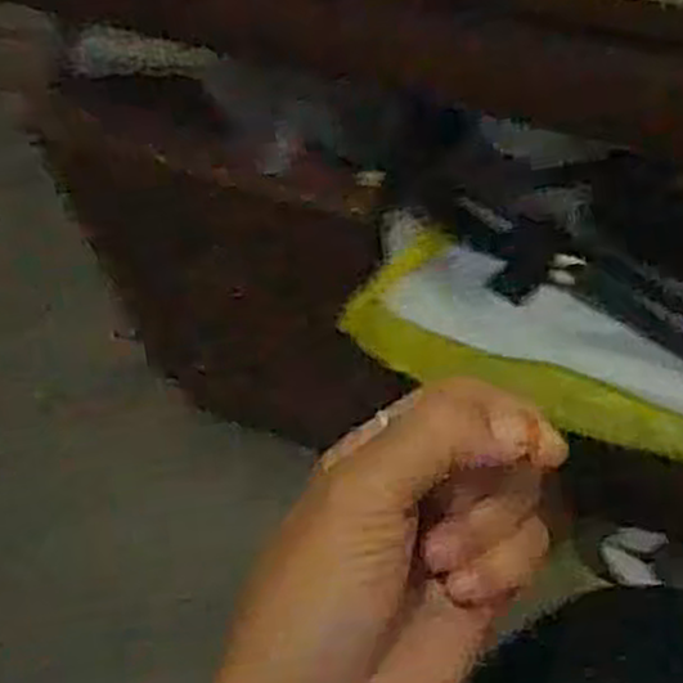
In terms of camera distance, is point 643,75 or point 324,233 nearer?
point 643,75

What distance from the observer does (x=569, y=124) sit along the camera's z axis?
0.727m

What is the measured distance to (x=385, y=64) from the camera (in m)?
0.736

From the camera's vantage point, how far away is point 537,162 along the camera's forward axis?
2.426ft

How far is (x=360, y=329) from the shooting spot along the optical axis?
77.7 centimetres

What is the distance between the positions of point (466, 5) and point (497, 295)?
201 mm

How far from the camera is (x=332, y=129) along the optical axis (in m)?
0.751

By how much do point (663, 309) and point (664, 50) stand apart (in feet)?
0.574

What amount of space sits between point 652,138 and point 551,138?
0.069 m

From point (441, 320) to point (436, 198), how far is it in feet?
0.293

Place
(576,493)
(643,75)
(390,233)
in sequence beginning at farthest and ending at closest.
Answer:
(576,493) > (390,233) > (643,75)

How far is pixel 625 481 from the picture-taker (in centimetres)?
92.6

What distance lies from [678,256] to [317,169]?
0.870 feet

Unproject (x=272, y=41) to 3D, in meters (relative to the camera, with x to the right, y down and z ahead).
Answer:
(-0.047, -0.205, 0.726)

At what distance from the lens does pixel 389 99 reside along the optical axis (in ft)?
2.438

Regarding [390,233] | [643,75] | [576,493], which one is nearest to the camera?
[643,75]

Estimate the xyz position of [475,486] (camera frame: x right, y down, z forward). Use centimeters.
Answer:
(3.9, 4.2, 29.3)

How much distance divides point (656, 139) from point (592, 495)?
1.193 feet

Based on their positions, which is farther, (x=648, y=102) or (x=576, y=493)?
(x=576, y=493)

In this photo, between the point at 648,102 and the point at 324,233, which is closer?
the point at 648,102

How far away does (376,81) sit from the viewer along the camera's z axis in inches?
29.14

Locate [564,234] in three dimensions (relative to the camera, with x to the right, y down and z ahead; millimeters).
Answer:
(161, -77, 746)

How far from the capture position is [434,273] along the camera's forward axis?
76.8cm
